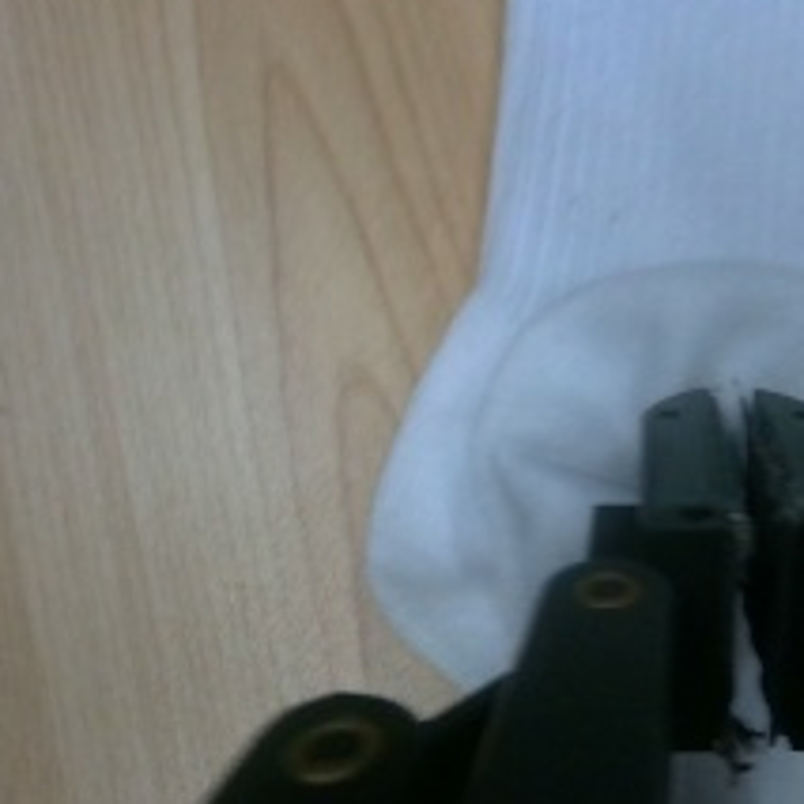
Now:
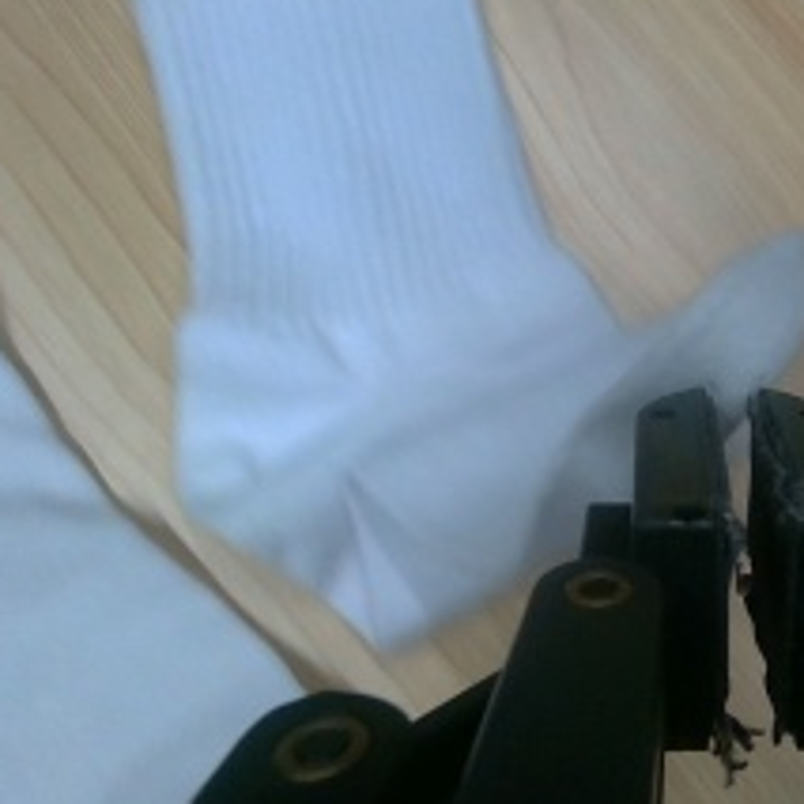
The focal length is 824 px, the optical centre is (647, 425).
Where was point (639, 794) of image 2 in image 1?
on the gripper
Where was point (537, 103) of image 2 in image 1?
out of view
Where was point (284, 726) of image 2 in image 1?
on the gripper
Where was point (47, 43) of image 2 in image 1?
out of view
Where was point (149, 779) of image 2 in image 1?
out of view
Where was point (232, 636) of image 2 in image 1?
out of view
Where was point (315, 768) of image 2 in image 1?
on the gripper
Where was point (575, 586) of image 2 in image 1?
on the gripper
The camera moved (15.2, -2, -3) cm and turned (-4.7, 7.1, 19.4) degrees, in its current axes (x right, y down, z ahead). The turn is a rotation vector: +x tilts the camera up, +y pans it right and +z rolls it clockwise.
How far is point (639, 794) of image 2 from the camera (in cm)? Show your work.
In image 1: it moves with the camera, so can't triangulate
Depth by eye: about 5.2 cm
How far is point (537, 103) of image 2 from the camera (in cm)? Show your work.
In image 1: out of view, so can't triangulate
Depth by eye: about 18.6 cm
